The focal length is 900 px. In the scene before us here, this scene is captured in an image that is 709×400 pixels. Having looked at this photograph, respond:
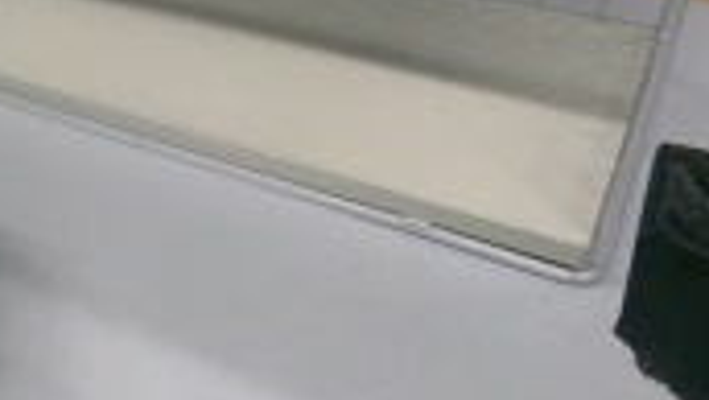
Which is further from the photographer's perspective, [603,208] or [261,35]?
[261,35]

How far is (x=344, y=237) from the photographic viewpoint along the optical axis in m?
0.317

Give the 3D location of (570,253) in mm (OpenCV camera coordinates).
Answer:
(66, 16, 304)

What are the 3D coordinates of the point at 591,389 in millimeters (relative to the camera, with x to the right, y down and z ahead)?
(65, 53, 274)

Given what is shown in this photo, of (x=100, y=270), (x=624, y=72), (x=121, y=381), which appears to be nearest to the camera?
(x=121, y=381)

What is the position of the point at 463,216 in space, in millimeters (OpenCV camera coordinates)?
(35, 5, 312)

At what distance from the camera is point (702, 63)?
0.419 meters

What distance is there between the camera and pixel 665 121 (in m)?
0.384

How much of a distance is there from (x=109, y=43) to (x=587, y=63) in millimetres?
203

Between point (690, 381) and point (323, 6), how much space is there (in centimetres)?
34.5

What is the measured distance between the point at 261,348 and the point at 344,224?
0.210ft

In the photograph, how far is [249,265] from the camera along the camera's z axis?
303 mm

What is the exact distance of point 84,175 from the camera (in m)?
0.334

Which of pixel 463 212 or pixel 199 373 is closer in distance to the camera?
pixel 199 373

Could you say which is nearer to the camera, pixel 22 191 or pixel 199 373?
pixel 199 373

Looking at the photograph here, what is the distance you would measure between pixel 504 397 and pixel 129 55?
0.696 ft

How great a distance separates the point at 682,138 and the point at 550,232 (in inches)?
3.90

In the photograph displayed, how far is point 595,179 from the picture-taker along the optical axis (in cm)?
33.0

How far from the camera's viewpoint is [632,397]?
273 millimetres

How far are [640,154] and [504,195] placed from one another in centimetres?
5.9

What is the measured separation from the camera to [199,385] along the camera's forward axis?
0.263 m

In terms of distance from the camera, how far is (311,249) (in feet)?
1.022

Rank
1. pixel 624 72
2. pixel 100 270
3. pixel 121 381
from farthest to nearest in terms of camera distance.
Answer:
pixel 624 72
pixel 100 270
pixel 121 381
